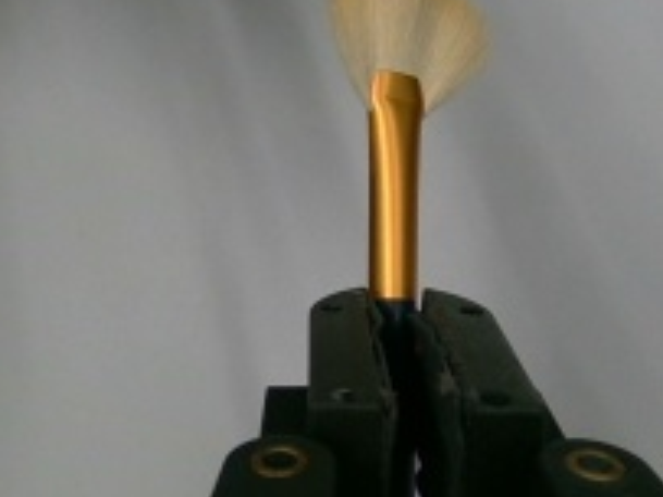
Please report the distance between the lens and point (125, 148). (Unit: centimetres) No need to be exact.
24 centimetres from the camera.

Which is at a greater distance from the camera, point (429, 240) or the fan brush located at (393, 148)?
Point (429, 240) is the farther one.

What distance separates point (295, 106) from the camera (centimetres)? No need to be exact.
I'd estimate 24 centimetres.

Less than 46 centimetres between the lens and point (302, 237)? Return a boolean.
True

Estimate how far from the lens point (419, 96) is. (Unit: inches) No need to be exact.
It's 4 inches away.

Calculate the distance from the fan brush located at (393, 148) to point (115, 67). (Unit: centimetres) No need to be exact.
They're about 19 centimetres apart.

